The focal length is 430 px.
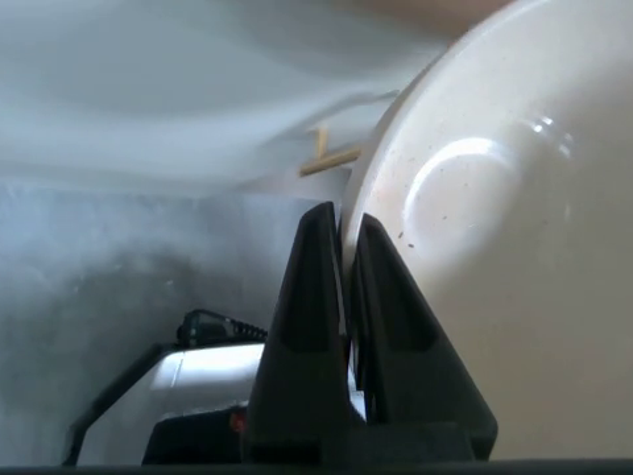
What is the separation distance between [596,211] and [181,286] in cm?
77.6

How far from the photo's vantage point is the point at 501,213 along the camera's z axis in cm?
17.1

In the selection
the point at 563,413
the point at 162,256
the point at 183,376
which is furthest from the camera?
the point at 162,256

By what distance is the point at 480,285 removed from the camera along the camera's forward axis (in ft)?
0.557

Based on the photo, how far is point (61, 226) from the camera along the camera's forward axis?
725mm

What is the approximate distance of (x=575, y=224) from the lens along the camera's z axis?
170 millimetres

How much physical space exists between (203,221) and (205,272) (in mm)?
104

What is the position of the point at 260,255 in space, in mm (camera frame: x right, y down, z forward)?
(-120, 39, 911)

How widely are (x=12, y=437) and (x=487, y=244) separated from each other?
2.926 ft

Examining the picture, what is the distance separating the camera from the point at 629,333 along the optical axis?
6.07 inches

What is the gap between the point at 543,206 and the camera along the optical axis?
0.172 meters

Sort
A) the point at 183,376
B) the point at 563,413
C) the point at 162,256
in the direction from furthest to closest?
the point at 162,256 → the point at 183,376 → the point at 563,413

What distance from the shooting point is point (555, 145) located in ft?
0.540

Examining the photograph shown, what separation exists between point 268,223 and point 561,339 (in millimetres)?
779

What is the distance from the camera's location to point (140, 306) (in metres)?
0.805

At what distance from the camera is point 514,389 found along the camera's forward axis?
155 mm

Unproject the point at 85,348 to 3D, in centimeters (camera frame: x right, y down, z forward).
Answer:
(-42.3, 20.4, 76.7)

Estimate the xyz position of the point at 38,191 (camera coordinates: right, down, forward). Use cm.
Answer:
(-46.4, -7.6, 70.3)

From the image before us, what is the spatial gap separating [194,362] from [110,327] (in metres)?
0.259

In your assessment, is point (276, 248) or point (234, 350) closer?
point (234, 350)

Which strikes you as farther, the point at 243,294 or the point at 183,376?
the point at 243,294

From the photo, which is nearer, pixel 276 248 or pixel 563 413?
pixel 563 413

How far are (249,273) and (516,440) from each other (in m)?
0.787
